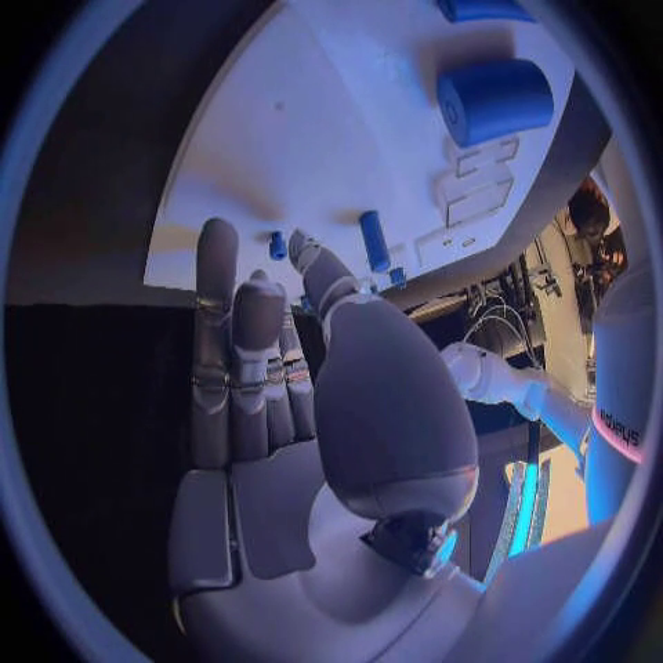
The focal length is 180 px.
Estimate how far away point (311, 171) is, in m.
0.095
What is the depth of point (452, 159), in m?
0.091
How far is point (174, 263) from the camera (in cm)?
12.5
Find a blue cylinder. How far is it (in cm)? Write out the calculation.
Position in the image: (376, 247)
Opposite edges: (367, 211), (382, 272)
Size in pixels = sqrt((382 - 367)^2 + (272 - 211)^2) = 63 px
True size ≈ 4.1 cm
Distance = focal length * true size / size in pixels = 180 * 4.1 / 63 = 11.7 cm
